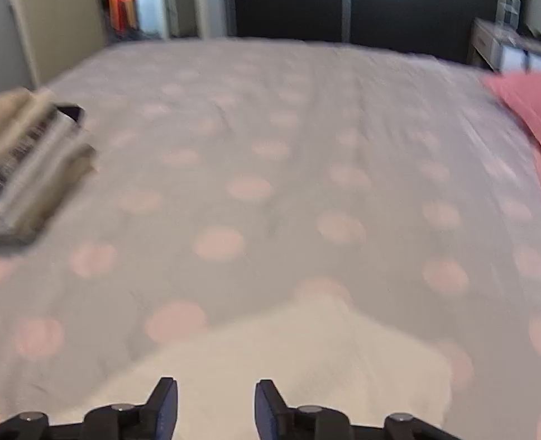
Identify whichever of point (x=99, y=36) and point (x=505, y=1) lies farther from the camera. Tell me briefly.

point (x=99, y=36)

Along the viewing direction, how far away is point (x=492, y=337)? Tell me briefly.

About 0.5 metres.

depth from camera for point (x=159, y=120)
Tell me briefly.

Maybe 1.0 metres.

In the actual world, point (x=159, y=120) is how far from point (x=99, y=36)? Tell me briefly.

I'd say 2.1 metres.

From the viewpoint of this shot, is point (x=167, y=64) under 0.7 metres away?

no

